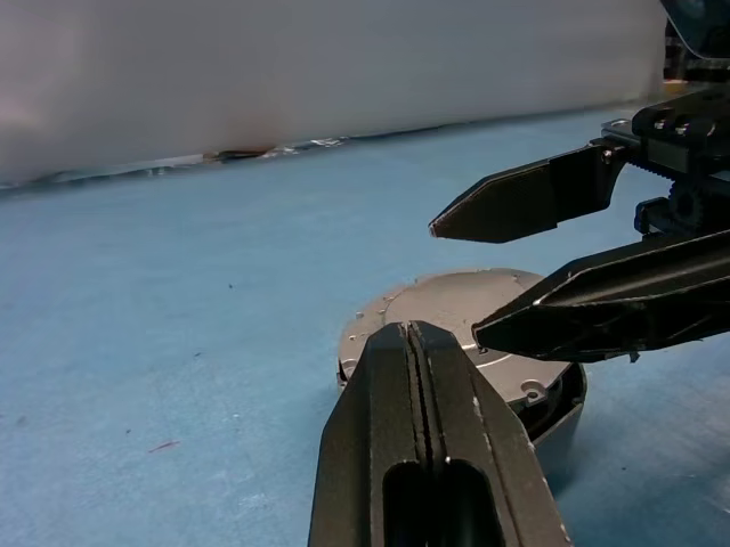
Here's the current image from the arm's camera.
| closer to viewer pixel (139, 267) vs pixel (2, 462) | pixel (2, 462) |
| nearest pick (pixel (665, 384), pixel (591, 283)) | pixel (591, 283) |
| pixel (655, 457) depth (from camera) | 0.167 meters |
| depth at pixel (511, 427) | 0.068 meters |
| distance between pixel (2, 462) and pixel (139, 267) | 0.168 meters |
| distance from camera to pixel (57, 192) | 0.458 meters |
